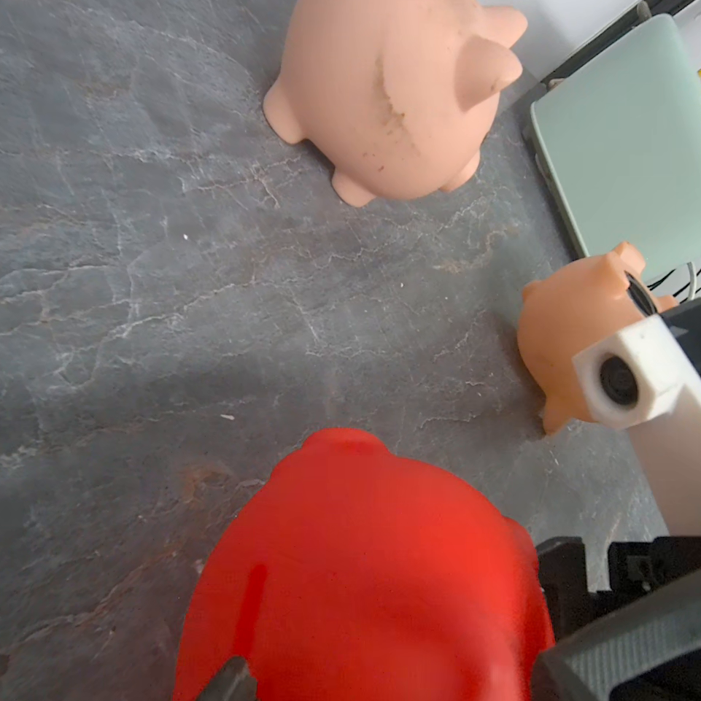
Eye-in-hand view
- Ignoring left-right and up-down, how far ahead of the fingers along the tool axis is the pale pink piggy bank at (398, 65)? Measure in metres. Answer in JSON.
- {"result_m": 0.191}
